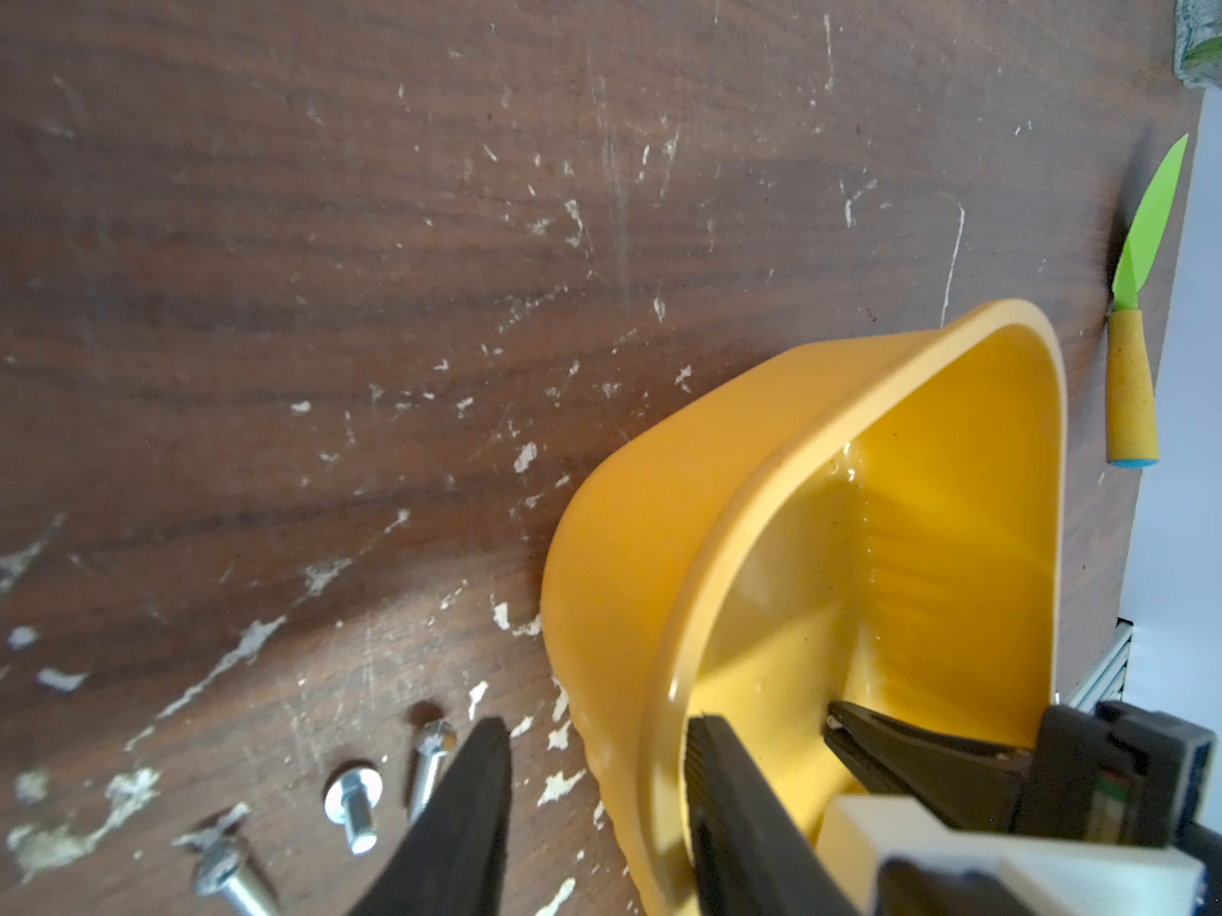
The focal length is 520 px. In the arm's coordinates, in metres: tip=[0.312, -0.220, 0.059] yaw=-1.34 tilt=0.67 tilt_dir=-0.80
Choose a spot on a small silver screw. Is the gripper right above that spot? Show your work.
Small silver screw: at (353, 793)
Spot straight below the gripper: (591, 743)
Gap right in the picture ~ -0.034 m
Gap up in the picture ~ -0.024 m
Picture right, in the arm's axes = (cos(yaw), sin(yaw)) = (cos(-1.34), sin(-1.34)) = (0.229, -0.973)
Picture up, in the arm's axes = (-sin(yaw), cos(yaw)) = (0.973, 0.229)
Move = gap right * picture right + gap up * picture up = -0.034 * (0.229, -0.973) + (-0.024) * (0.973, 0.229) = (-0.031, 0.028) m
Target = tip + move = (0.312, -0.220) + (-0.031, 0.028) = (0.281, -0.192) m
Length of the move = sqrt((-0.031)**2 + 0.028**2) = 0.042 m
Lined up (within 0.02 m)? 0.042 >= 0.02, so no
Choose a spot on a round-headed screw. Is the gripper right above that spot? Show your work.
Round-headed screw: at (225, 875)
Spot straight below the gripper: (591, 743)
Gap right in the picture ~ -0.058 m
Gap up in the picture ~ -0.028 m
Picture right, in the arm's axes = (cos(yaw), sin(yaw)) = (cos(-1.34), sin(-1.34)) = (0.229, -0.973)
Picture up, in the arm's axes = (-sin(yaw), cos(yaw)) = (0.973, 0.229)
Move = gap right * picture right + gap up * picture up = -0.058 * (0.229, -0.973) + (-0.028) * (0.973, 0.229) = (-0.041, 0.050) m
Target = tip + move = (0.312, -0.220) + (-0.041, 0.050) = (0.271, -0.170) m
Length of the move = sqrt((-0.041)**2 + 0.050**2) = 0.065 m
Lined up (within 0.02 m)? 0.065 >= 0.02, so no
